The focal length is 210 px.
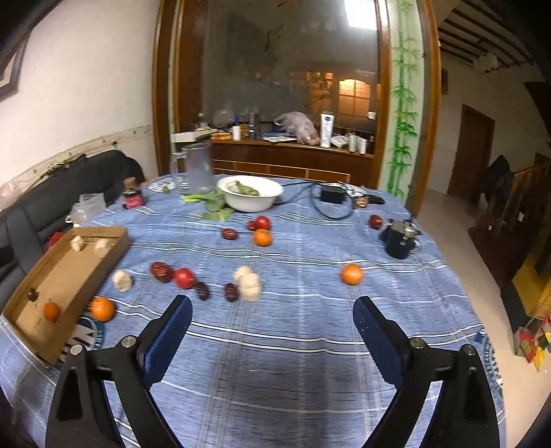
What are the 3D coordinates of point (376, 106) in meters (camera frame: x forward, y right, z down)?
(0.833, 0.533, -0.673)

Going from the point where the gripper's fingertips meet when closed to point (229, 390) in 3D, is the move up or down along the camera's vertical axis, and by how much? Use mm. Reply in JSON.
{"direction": "down", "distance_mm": 114}

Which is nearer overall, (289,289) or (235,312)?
(235,312)

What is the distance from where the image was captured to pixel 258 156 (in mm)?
1010

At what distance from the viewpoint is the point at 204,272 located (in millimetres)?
311

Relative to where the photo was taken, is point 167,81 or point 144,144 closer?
point 167,81

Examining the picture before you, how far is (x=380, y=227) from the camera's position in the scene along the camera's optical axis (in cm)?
43.5

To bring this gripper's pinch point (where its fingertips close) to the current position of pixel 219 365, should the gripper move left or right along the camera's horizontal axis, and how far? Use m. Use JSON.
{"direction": "left", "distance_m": 0.057}

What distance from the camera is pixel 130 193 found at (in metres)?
0.47

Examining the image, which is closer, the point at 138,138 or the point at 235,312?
the point at 235,312

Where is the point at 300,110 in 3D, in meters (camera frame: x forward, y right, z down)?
(0.990, 0.152, -0.691)

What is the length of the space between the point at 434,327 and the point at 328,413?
190 millimetres

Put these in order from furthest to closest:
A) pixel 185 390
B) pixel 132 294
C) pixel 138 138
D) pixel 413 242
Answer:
1. pixel 138 138
2. pixel 413 242
3. pixel 132 294
4. pixel 185 390

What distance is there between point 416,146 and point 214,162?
1.12 m

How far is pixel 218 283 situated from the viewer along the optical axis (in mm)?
295

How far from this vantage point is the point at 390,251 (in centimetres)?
35.8

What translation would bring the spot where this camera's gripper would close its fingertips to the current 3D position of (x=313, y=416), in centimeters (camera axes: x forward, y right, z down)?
(1.3, 3.8, 13.0)

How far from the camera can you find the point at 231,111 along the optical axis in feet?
3.76

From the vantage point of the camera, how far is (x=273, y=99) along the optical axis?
1.01 m

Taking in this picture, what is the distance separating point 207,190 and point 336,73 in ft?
3.01

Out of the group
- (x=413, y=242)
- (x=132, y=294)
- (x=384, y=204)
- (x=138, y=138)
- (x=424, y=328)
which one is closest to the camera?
(x=424, y=328)

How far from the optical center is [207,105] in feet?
3.93

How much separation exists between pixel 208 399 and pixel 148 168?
1815mm

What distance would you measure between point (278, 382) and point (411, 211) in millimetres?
1080

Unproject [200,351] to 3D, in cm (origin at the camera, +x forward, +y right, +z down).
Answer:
(20.3, -7.9, 12.7)

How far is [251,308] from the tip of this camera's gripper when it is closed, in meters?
0.14

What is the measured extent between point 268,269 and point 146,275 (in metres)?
0.20
